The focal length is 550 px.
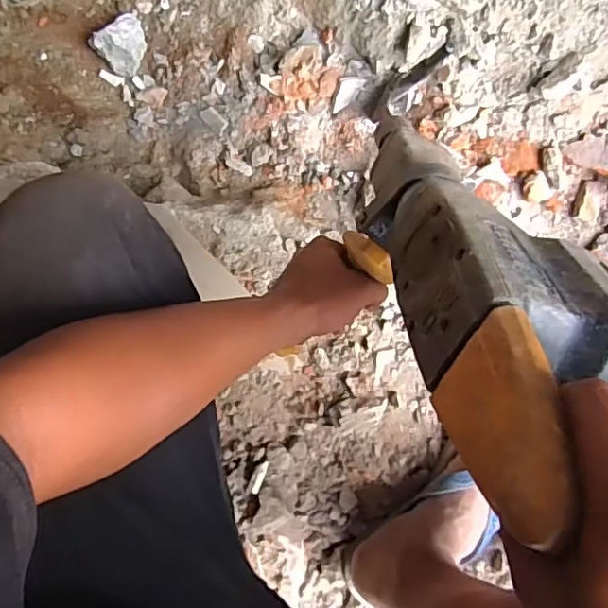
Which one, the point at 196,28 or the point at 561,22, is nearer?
the point at 561,22

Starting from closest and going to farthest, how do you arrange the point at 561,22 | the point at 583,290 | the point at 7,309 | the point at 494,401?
the point at 494,401, the point at 583,290, the point at 7,309, the point at 561,22

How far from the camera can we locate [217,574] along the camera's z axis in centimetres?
37.8

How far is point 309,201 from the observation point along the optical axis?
700mm

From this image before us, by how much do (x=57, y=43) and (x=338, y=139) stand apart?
0.394 meters

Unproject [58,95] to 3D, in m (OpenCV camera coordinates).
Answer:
(-0.321, -0.274, 0.670)

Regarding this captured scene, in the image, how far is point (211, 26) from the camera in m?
0.678

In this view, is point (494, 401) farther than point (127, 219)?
No

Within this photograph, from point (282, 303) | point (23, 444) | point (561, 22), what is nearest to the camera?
point (23, 444)

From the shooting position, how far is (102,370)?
0.303 meters

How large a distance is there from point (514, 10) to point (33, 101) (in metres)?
0.601

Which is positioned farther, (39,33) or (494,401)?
(39,33)

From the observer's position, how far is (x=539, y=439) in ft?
0.700

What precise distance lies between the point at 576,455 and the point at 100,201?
306mm

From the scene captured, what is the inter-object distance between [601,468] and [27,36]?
2.469 ft

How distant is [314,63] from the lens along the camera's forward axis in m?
0.665

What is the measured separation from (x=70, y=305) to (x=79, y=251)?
0.114 ft

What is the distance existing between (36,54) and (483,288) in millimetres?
659

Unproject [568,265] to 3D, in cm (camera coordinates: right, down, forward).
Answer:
(14.5, -2.5, 31.2)

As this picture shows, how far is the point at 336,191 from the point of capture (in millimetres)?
704

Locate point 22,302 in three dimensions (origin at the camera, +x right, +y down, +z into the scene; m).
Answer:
(-0.174, -0.004, 0.339)

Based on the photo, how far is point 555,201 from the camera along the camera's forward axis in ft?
2.438

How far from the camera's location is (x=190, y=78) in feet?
2.299
